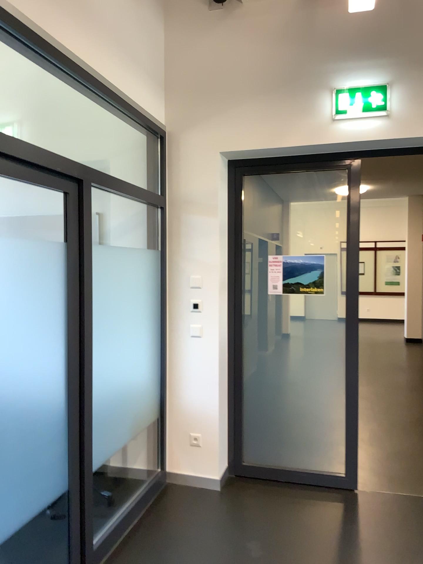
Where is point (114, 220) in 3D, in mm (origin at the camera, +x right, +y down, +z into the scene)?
(-733, -424, 3592)

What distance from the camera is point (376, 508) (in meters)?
3.11

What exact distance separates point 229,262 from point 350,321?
0.97 m

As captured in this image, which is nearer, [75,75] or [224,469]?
[75,75]

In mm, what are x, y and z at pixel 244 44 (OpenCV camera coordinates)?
(240, -1637, 3324)

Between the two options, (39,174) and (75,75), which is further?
(75,75)

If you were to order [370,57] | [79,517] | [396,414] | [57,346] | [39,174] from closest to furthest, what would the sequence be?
1. [39,174]
2. [57,346]
3. [79,517]
4. [370,57]
5. [396,414]

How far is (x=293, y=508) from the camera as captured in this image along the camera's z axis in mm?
3115

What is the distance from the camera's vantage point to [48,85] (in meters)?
3.77

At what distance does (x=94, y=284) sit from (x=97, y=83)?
1.06m

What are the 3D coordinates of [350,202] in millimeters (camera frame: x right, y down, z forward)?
(1007, -527, 3393)

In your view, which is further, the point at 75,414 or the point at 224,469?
the point at 224,469

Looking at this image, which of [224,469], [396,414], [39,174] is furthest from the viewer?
[396,414]

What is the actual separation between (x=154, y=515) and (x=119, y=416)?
2.51 ft

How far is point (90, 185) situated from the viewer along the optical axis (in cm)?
244

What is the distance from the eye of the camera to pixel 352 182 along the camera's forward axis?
337 centimetres

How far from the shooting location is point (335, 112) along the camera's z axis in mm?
3148

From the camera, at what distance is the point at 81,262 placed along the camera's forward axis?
93.0 inches

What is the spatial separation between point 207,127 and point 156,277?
115 centimetres

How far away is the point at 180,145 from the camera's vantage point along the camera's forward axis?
3.46 meters

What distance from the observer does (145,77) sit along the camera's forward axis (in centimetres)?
315

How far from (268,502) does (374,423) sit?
6.23ft

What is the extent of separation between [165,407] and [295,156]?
6.76 feet
